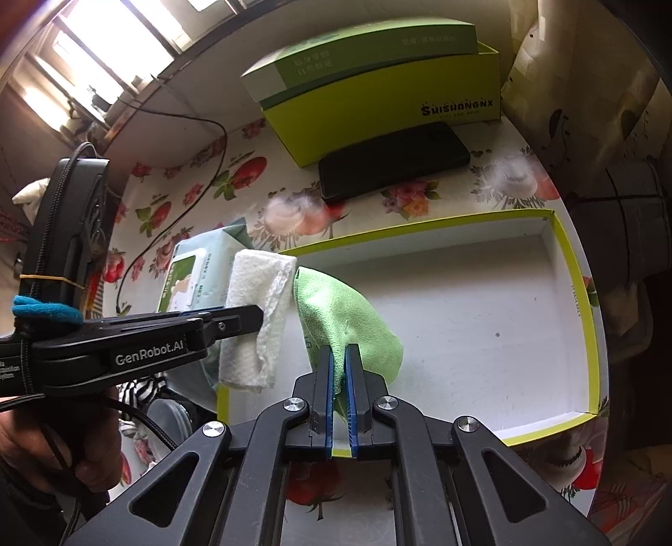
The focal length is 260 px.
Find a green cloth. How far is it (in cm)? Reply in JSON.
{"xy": [337, 317], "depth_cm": 12.7}
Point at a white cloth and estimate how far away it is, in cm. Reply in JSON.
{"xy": [262, 277], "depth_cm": 18.0}
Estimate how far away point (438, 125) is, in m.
0.239
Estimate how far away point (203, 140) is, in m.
0.432
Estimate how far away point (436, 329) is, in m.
0.175
